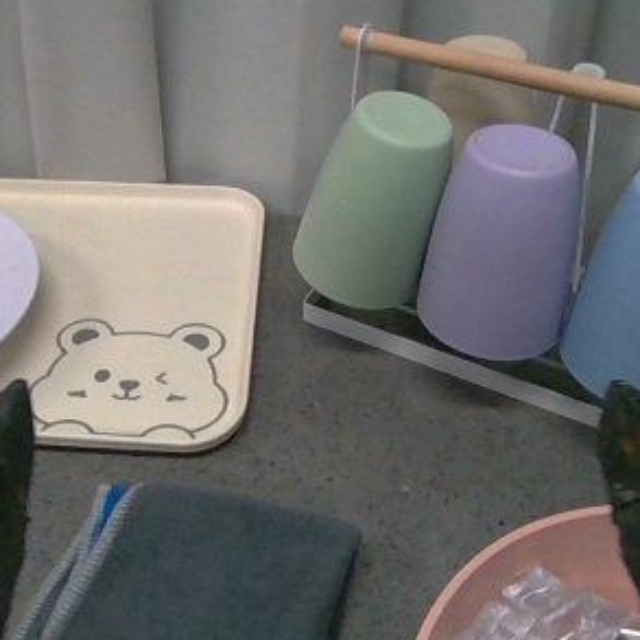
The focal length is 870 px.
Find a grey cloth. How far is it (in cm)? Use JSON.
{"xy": [191, 601], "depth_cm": 36.7}
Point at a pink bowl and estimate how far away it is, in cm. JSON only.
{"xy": [573, 544], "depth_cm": 30.9}
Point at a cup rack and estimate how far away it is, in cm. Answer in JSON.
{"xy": [540, 383], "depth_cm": 49.0}
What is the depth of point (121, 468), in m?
0.459
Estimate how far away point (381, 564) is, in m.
0.406
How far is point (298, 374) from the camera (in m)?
0.521
